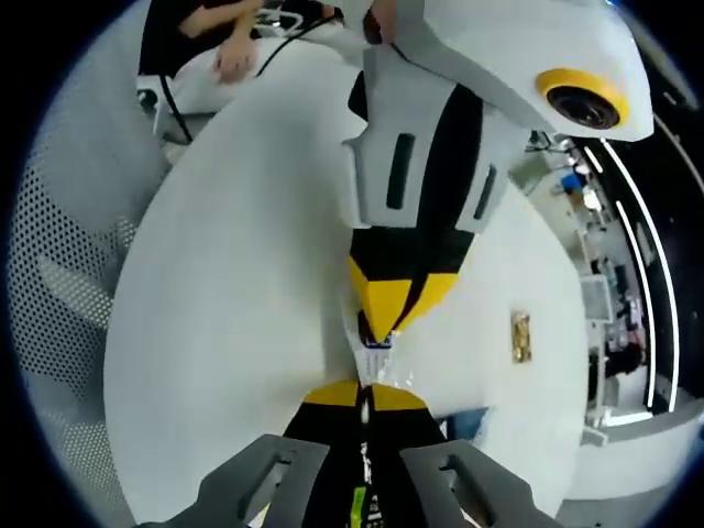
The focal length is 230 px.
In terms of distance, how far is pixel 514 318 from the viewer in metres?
0.23

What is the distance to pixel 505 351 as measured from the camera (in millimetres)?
205

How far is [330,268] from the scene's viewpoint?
0.434 ft

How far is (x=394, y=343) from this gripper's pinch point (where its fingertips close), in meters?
0.02

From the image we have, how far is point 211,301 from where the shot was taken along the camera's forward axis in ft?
0.31

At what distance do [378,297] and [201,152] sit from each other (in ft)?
0.47

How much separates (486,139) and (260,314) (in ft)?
0.43

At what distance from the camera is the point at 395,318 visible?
0.354ft

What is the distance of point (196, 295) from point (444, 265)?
0.12 m

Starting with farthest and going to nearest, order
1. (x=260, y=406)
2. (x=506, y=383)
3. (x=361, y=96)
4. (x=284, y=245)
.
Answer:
1. (x=506, y=383)
2. (x=284, y=245)
3. (x=260, y=406)
4. (x=361, y=96)

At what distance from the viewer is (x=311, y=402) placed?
0.08 meters

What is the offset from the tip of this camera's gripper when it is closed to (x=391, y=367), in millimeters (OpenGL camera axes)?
(4, -2, -5)

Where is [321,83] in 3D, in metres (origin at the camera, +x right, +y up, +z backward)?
(-0.048, 0.206, -0.185)

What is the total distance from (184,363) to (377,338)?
9.9 centimetres

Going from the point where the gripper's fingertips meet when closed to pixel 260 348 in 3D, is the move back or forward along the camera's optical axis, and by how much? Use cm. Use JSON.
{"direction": "back", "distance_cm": 2.7}

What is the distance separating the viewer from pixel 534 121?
6.0cm

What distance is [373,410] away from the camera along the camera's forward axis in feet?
0.26

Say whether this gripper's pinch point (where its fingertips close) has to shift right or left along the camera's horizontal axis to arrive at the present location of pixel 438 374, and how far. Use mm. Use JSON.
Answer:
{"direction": "right", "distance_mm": 40}

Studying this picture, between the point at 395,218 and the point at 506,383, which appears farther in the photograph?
the point at 506,383

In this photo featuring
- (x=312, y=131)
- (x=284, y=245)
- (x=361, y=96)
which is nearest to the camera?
(x=361, y=96)

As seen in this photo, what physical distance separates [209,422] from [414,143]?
0.477 ft

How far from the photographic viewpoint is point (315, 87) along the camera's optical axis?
6.96 inches

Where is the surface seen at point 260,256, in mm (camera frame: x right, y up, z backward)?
(-56, 9, -113)

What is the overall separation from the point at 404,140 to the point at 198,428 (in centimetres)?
15.1

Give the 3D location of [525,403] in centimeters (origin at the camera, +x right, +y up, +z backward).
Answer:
(20.0, -16.3, -20.9)

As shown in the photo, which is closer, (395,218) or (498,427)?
(395,218)

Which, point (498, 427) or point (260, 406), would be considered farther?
point (498, 427)
